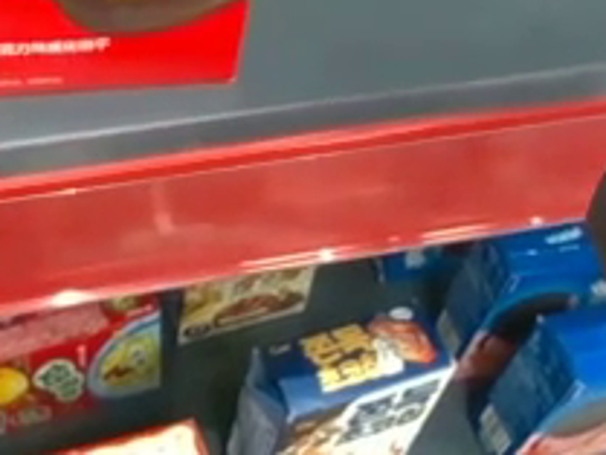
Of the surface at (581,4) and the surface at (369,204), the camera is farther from the surface at (581,4).
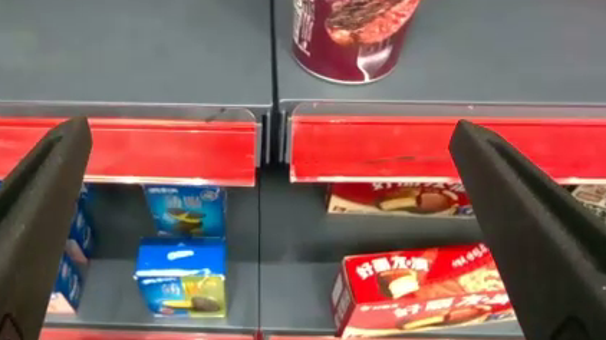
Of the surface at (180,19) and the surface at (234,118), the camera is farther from the surface at (180,19).
